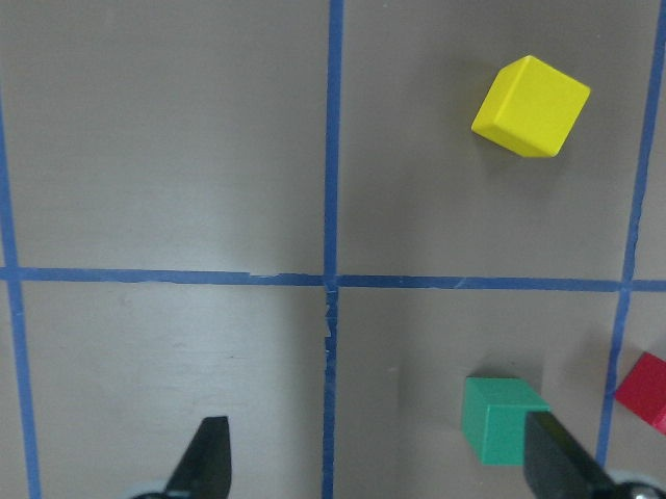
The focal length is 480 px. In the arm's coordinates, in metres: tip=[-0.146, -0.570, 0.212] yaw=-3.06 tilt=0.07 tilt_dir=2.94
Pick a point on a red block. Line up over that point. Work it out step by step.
Red block: pixel (641, 392)
Where the gripper would land: (333, 287)
Offset right in the image ≈ 0.248 m
Offset up in the image ≈ -0.095 m
Image right, in the arm's axes = (cos(yaw), sin(yaw)) = (cos(-3.06), sin(-3.06)) = (-0.997, -0.082)
Image up, in the arm's axes = (-sin(yaw), cos(yaw)) = (0.082, -0.997)
Move = offset right · image right + offset up · image up = 0.248 · (-0.997, -0.082) + (-0.095) · (0.082, -0.997) = (-0.255, 0.074) m
Goal = tip + move = (-0.146, -0.570) + (-0.255, 0.074) = (-0.401, -0.496) m
Distance to move = √((-0.255)² + 0.074²) = 0.266 m
Lined up already (within 0.02 m)? 0.266 ≥ 0.02, so no
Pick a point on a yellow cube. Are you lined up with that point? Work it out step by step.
Yellow cube: pixel (533, 104)
Where the gripper would land: (333, 287)
Offset right in the image ≈ 0.131 m
Offset up in the image ≈ 0.129 m
Image right, in the arm's axes = (cos(yaw), sin(yaw)) = (cos(-3.06), sin(-3.06)) = (-0.997, -0.082)
Image up, in the arm's axes = (-sin(yaw), cos(yaw)) = (0.082, -0.997)
Move = offset right · image right + offset up · image up = 0.131 · (-0.997, -0.082) + 0.129 · (0.082, -0.997) = (-0.120, -0.139) m
Goal = tip + move = (-0.146, -0.570) + (-0.120, -0.139) = (-0.266, -0.709) m
Distance to move = √((-0.120)² + (-0.139)²) = 0.184 m
Lined up (within 0.02 m)? 0.184 ≥ 0.02, so no
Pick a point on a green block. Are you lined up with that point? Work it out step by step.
Green block: pixel (497, 402)
Where the gripper would land: (333, 287)
Offset right in the image ≈ 0.118 m
Offset up in the image ≈ -0.084 m
Image right, in the arm's axes = (cos(yaw), sin(yaw)) = (cos(-3.06), sin(-3.06)) = (-0.997, -0.082)
Image up, in the arm's axes = (-sin(yaw), cos(yaw)) = (0.082, -0.997)
Move = offset right · image right + offset up · image up = 0.118 · (-0.997, -0.082) + (-0.084) · (0.082, -0.997) = (-0.125, 0.074) m
Goal = tip + move = (-0.146, -0.570) + (-0.125, 0.074) = (-0.271, -0.496) m
Distance to move = √((-0.125)² + 0.074²) = 0.145 m
Lined up (within 0.02 m)? 0.145 ≥ 0.02, so no
